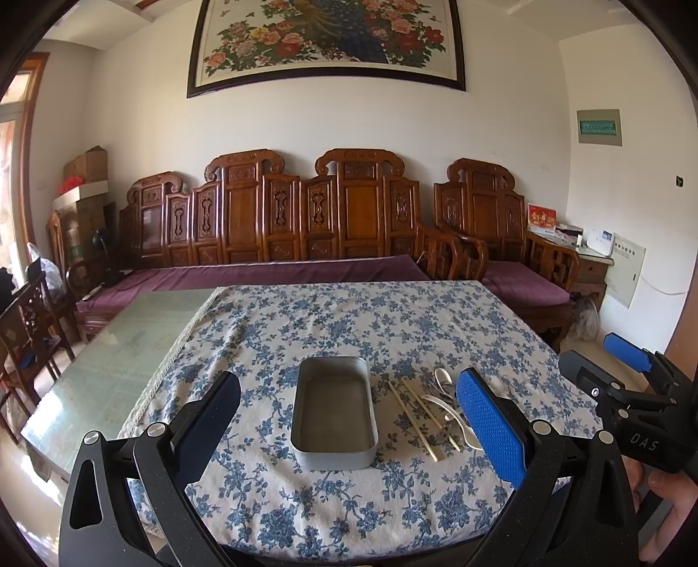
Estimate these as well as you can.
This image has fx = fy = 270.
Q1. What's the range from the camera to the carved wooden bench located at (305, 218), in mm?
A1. around 1497 millimeters

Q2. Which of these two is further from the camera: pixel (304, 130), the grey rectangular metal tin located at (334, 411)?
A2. pixel (304, 130)

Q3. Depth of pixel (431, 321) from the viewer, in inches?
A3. around 28.2 inches

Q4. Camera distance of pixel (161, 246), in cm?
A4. around 147.2 centimeters

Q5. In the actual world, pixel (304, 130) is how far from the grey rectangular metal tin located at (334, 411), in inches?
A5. around 60.3 inches

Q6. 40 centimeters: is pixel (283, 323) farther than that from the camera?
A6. yes

